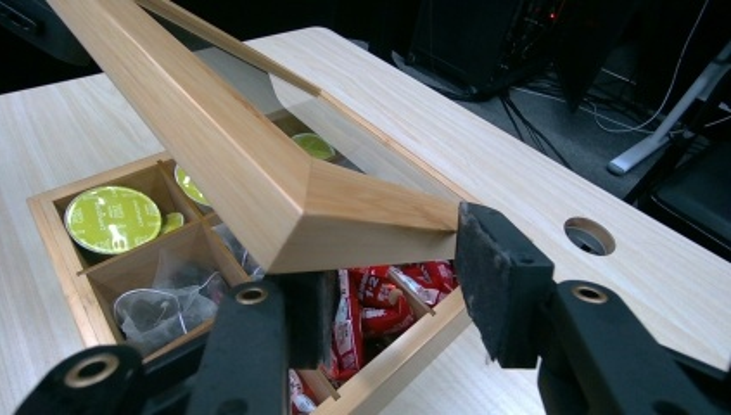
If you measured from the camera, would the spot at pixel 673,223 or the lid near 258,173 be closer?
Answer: the lid near 258,173
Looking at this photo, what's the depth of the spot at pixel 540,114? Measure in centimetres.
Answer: ~178.2 cm
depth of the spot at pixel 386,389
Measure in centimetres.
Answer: ~20.9 cm
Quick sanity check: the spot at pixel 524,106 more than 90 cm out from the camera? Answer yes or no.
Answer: yes
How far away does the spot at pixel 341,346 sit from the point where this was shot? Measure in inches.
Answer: ~7.7 in
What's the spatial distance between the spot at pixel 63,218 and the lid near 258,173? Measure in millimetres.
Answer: ~249 mm
